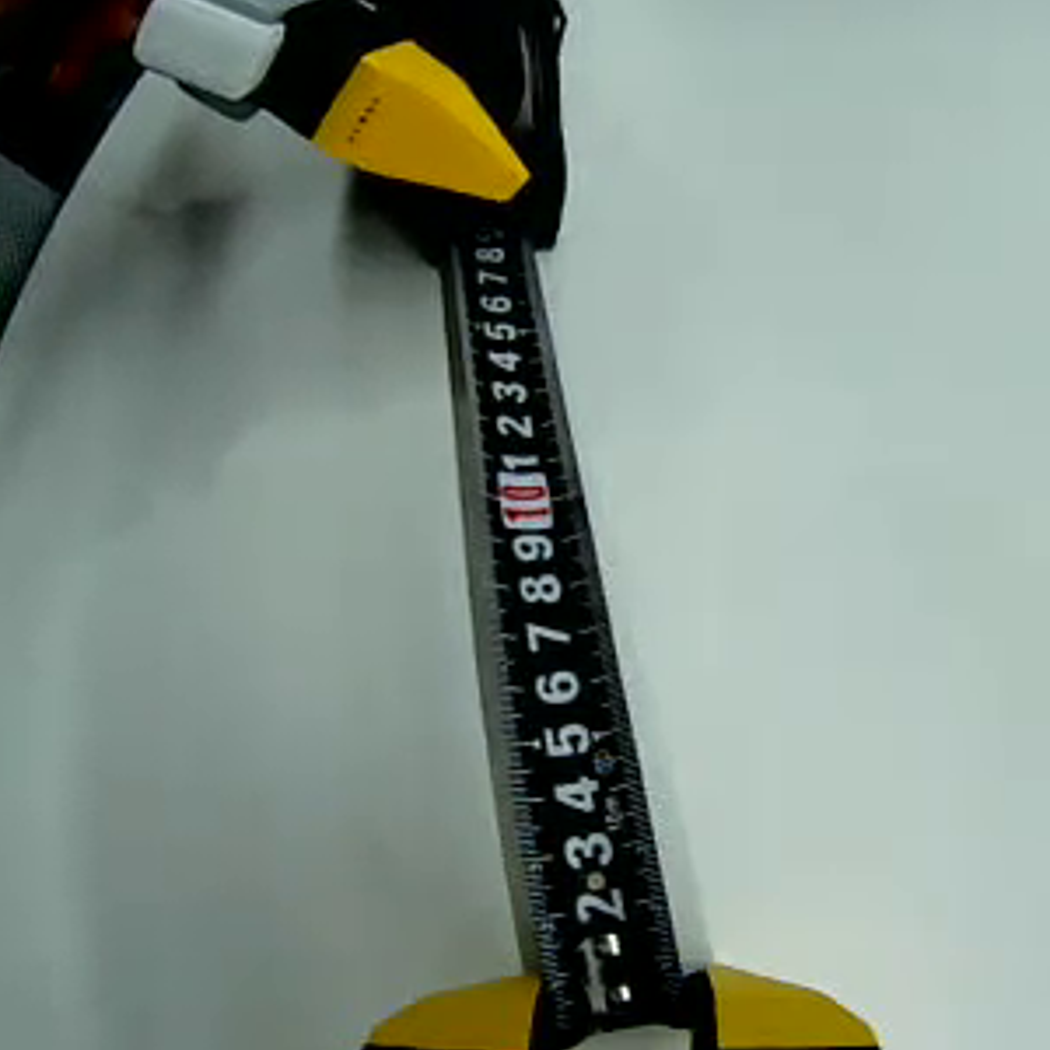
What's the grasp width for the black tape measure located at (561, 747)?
Roughly 23 millimetres.

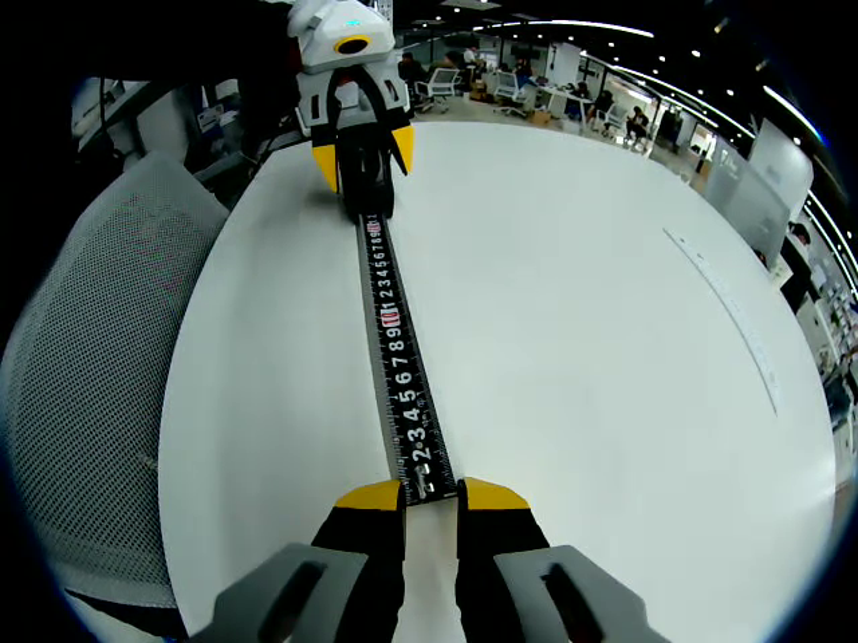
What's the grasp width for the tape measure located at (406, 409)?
Roughly 26 millimetres.

